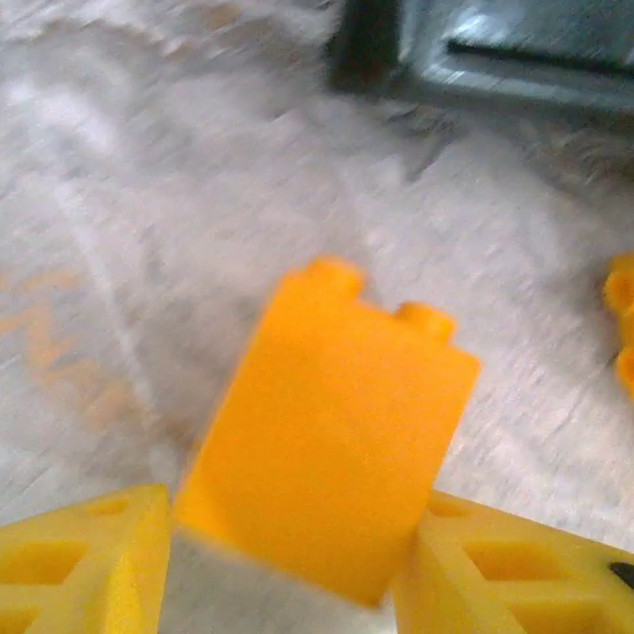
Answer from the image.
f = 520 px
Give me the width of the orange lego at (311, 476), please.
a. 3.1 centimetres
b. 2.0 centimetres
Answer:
a.
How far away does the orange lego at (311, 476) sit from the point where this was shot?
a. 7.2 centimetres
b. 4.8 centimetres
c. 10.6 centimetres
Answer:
a.
